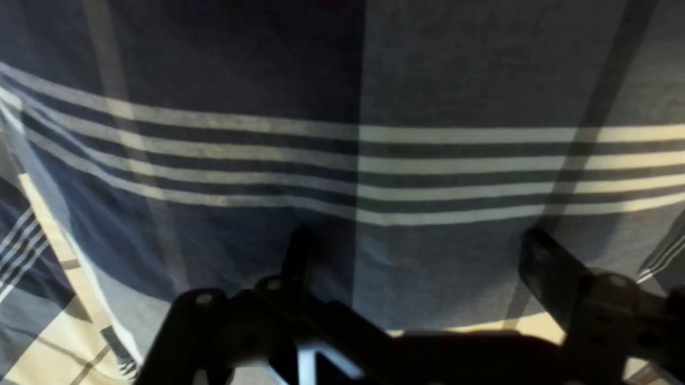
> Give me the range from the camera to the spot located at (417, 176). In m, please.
Around 0.133 m.
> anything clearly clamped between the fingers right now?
no, nothing clearly gripped
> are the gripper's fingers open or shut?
They're open, with a wide gap between them.
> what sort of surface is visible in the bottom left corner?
It's plaid fabric with cream, dark blue and white areas.
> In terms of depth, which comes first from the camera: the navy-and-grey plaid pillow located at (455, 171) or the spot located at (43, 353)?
The navy-and-grey plaid pillow.
